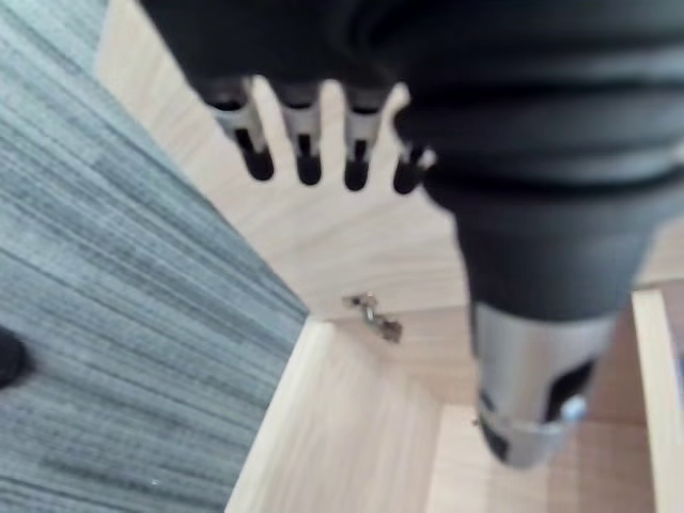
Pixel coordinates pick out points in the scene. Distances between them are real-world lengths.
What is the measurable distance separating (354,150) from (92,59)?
485mm

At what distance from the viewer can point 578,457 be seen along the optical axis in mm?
495

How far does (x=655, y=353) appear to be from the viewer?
22.9 centimetres

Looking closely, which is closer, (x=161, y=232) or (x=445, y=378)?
(x=161, y=232)

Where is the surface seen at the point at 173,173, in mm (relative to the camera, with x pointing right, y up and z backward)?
(-253, 125, -459)

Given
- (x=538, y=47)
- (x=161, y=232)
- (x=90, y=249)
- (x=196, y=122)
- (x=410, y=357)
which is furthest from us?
(x=410, y=357)

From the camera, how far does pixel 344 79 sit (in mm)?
64

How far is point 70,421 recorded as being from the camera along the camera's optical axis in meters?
0.337

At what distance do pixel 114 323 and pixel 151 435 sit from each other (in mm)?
140

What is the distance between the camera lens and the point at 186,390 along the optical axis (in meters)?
0.419

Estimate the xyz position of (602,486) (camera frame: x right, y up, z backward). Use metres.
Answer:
(0.359, -0.323, -0.461)

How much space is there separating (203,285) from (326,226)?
22.1 cm

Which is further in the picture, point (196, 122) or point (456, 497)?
point (456, 497)

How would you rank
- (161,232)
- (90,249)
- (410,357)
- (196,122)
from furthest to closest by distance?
(410,357), (161,232), (90,249), (196,122)

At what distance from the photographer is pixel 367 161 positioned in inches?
5.86

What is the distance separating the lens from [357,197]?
30.8cm

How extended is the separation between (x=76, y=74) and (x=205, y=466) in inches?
20.55

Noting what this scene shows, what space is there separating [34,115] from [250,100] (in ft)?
1.409

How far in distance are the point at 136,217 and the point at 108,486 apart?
31.1 cm

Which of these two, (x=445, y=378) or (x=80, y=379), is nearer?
(x=80, y=379)

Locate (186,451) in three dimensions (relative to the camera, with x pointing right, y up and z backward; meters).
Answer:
(-0.209, -0.238, -0.406)

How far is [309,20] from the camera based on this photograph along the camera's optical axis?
52mm

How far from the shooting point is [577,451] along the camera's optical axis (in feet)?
1.644
